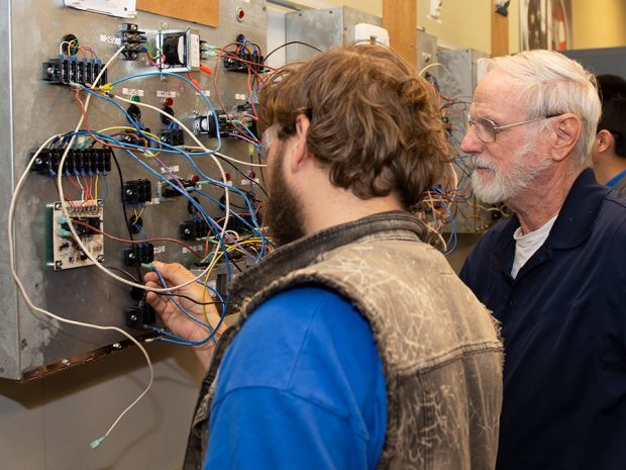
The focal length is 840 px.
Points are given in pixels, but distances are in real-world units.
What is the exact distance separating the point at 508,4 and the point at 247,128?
9.43ft

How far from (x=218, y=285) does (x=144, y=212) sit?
0.92ft

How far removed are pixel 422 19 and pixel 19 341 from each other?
243 cm

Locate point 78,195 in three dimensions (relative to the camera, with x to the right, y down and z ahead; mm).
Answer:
(-421, -71, 1554)

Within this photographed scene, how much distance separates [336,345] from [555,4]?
5241 millimetres

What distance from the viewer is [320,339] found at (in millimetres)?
782

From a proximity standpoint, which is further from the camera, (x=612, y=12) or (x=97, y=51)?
(x=612, y=12)

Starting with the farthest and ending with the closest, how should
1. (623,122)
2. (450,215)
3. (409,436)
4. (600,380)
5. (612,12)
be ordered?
(612,12)
(450,215)
(623,122)
(600,380)
(409,436)

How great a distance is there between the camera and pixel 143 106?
1.69 meters

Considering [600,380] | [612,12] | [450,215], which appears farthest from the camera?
[612,12]

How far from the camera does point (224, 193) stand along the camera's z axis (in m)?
1.91

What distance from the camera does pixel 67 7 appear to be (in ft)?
4.94

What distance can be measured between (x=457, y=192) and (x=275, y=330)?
92.0 inches

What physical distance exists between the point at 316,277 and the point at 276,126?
0.82 feet

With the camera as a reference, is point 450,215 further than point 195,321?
Yes

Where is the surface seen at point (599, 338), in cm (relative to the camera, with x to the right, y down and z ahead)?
(48, 17, 136)

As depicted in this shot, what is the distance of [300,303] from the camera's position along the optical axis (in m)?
0.81

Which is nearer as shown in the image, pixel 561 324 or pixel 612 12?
pixel 561 324

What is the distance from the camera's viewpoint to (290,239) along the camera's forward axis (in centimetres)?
99

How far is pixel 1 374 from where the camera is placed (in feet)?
4.91

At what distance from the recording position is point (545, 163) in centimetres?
157

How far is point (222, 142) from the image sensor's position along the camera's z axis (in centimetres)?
190

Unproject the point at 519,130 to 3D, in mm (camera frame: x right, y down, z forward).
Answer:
(408, -206, 1625)
